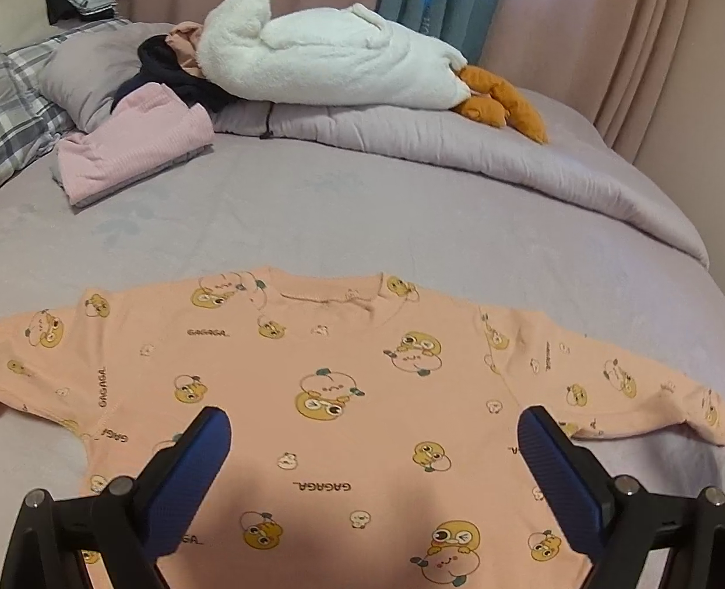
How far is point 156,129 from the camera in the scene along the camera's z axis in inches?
17.36

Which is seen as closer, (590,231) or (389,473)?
(389,473)

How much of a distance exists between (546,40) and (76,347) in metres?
1.61

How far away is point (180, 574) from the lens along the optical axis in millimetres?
137

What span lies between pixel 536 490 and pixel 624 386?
180mm

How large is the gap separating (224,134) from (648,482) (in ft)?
2.63

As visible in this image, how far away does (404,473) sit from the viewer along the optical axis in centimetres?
21.3

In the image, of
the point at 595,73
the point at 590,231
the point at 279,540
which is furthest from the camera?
the point at 595,73

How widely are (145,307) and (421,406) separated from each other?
0.25 meters

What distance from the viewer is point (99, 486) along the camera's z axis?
0.16 meters

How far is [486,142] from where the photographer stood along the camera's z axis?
1.905ft

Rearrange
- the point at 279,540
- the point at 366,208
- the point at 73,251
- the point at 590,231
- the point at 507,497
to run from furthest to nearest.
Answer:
the point at 590,231 → the point at 366,208 → the point at 73,251 → the point at 507,497 → the point at 279,540

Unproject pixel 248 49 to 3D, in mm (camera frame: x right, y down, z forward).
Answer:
(-189, -401, 460)

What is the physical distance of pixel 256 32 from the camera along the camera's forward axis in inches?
18.10

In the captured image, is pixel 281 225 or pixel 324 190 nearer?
pixel 281 225

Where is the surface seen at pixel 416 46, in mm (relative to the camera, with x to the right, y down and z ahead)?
(98, -481, 563)

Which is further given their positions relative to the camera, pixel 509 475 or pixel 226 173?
pixel 226 173

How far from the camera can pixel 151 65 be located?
1.567 ft

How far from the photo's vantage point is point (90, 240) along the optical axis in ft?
1.09

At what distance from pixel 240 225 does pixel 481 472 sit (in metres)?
0.35

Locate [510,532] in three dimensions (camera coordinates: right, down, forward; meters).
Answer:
(0.098, 0.160, 0.185)

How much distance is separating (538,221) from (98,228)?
0.64 metres

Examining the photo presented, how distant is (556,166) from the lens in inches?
22.99
